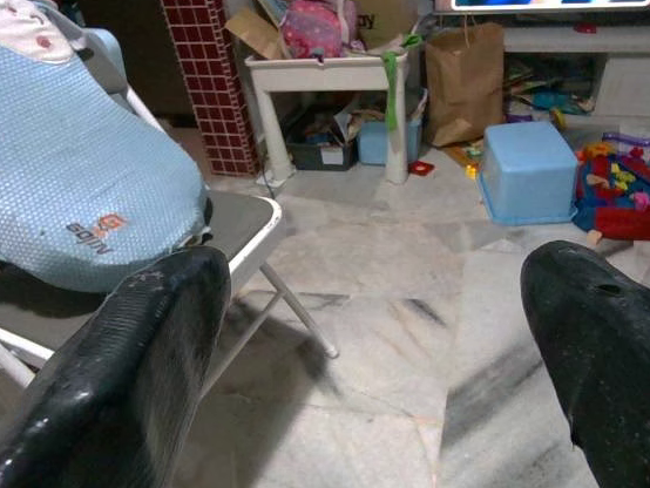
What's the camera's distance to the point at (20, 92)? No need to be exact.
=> The depth of the point at (20, 92) is 64 centimetres.
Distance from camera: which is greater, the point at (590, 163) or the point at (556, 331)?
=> Between the point at (590, 163) and the point at (556, 331), the one lying at greater depth is the point at (590, 163).
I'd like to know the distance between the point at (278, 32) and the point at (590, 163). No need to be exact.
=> Going straight from the point at (278, 32) to the point at (590, 163) covers 106 centimetres.
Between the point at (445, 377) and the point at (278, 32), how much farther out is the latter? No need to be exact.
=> The depth gap between the point at (445, 377) and the farther point at (278, 32) is 57 centimetres.
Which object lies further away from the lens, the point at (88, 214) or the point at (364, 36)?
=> Comparing how far the point at (88, 214) and the point at (364, 36) are from the camera, the farther is the point at (364, 36).
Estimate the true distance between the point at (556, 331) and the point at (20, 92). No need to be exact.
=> Measured point to point, the point at (556, 331) and the point at (20, 92) are 75 centimetres apart.
